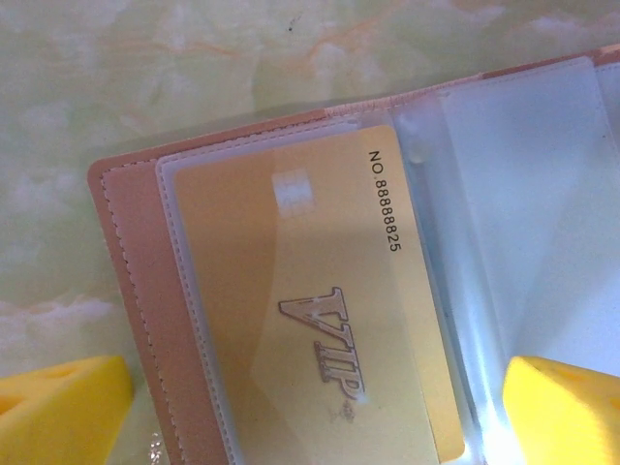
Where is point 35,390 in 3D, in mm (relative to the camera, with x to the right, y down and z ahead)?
(-52, 30, 72)

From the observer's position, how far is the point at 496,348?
0.099 m

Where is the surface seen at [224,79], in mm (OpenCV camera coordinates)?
(-22, -40, 99)

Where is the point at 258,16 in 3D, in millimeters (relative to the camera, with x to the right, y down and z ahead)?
(-14, -57, 100)

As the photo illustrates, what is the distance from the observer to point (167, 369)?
92 millimetres

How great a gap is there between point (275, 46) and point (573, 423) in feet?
0.351

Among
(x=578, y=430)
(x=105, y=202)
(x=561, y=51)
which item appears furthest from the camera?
(x=561, y=51)

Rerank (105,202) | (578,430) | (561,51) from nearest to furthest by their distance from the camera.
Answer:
(578,430) < (105,202) < (561,51)

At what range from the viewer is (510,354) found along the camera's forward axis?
0.100m

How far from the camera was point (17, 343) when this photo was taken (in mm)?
92

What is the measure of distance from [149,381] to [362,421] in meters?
0.053

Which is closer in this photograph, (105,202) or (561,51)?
(105,202)

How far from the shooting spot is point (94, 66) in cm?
9.5

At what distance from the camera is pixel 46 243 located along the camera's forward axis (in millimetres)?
93

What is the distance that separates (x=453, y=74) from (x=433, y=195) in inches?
1.46

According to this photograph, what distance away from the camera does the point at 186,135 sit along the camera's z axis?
0.097 m

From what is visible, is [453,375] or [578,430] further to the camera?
[453,375]

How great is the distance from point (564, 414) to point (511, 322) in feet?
0.101

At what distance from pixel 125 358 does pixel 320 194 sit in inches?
2.50

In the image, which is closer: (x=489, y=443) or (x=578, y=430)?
(x=578, y=430)

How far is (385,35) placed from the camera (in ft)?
0.341

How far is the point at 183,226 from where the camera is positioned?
89 mm

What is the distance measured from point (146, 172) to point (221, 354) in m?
0.046
